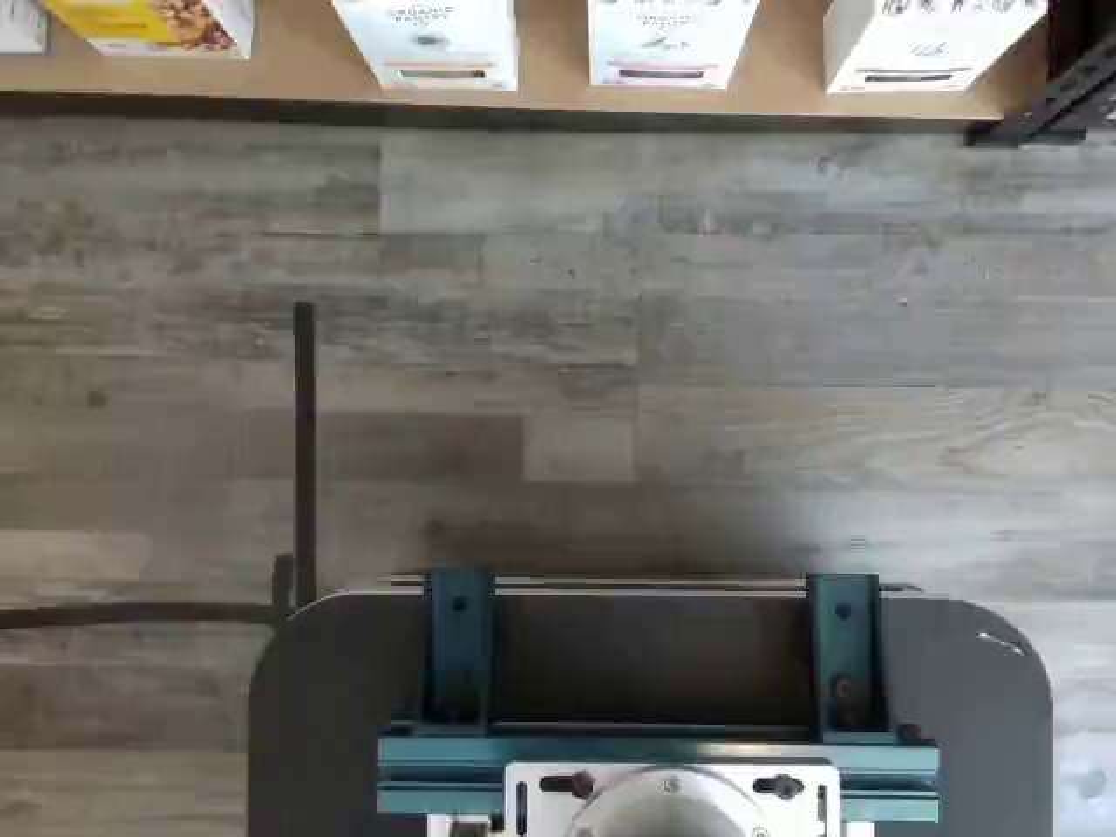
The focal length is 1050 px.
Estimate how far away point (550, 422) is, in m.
0.994
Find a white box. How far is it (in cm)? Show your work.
Location: (884, 44)
Edges: (825, 46), (1010, 46)
Apparent size = 1010 − 825 = 185 px
Actual size ≈ 14.4 cm
Depth = focal length × actual size ÷ apparent size = 1050 × 14.4 ÷ 185 = 81.7 cm
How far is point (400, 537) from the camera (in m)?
0.997
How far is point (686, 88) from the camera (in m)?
0.917
